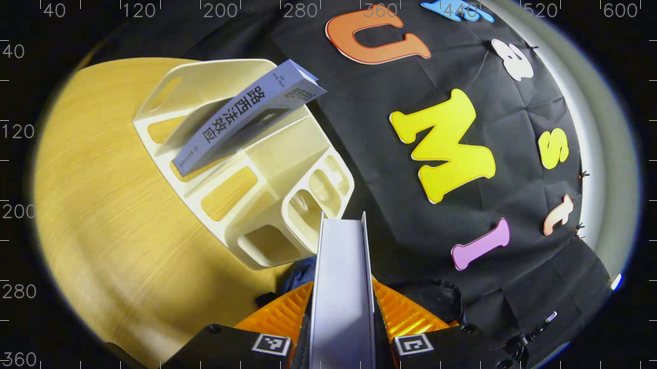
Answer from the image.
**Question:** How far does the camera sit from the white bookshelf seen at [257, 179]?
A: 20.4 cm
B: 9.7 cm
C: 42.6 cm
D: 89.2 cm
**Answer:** C

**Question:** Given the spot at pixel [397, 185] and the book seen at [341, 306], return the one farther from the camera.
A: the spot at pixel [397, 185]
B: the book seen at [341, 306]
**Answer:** A

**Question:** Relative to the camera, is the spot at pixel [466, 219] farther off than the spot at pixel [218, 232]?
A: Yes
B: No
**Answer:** A

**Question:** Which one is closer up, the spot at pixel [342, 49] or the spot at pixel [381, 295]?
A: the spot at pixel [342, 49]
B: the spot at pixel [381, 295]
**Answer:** B

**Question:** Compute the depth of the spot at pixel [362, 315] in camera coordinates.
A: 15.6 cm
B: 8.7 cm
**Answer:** B

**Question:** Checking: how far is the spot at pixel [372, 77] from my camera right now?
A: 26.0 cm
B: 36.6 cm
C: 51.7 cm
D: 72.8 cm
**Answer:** C

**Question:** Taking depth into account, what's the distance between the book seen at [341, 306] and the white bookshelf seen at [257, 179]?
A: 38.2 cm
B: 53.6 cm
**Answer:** A

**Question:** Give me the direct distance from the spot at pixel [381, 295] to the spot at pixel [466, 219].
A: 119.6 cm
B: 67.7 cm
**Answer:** B

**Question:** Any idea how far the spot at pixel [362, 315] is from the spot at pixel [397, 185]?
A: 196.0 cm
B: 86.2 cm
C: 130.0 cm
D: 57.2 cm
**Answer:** D

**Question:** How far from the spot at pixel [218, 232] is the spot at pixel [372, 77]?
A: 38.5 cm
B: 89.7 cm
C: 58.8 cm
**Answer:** C

